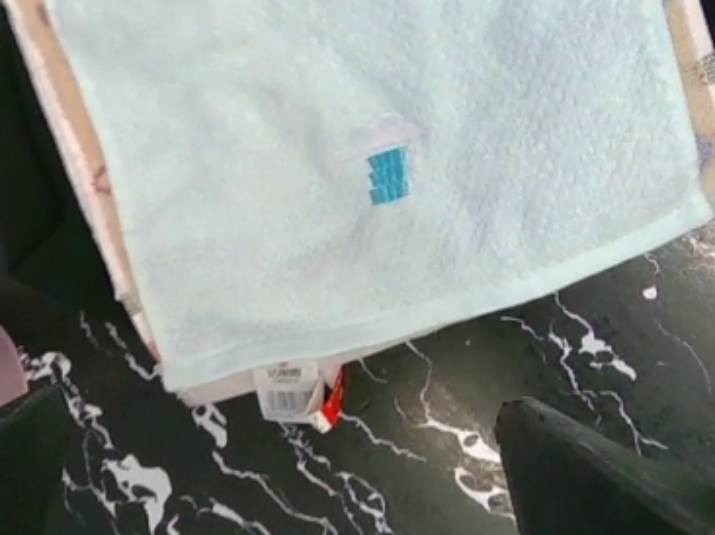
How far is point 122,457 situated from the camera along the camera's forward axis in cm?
37.9

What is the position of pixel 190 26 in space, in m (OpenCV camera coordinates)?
(-0.070, -0.101, 0.320)

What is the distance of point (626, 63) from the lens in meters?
0.277

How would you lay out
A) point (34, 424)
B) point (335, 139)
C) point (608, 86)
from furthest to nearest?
point (335, 139) > point (608, 86) > point (34, 424)

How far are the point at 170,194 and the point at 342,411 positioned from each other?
0.126 metres

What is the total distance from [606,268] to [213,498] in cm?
21.2

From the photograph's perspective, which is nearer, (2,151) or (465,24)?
(465,24)

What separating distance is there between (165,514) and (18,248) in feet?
0.496

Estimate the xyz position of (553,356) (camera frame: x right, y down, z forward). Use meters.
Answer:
(0.083, 0.038, 0.331)

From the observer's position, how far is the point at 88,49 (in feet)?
1.100

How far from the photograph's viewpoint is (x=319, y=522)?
0.357 meters

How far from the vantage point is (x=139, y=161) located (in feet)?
1.098

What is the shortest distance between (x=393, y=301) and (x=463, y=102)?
0.084 metres

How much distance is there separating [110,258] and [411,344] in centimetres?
14.2

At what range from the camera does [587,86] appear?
11.12 inches

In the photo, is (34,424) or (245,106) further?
(245,106)

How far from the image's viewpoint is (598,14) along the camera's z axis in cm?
27.5

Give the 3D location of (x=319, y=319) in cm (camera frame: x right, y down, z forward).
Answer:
(-1.7, 2.2, 32.6)

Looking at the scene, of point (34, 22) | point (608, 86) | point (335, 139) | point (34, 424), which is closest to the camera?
point (34, 424)

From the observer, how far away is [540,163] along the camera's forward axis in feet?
0.972

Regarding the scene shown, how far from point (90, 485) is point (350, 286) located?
0.601 ft

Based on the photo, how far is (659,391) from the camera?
1.059 ft

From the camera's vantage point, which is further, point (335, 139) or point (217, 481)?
point (217, 481)
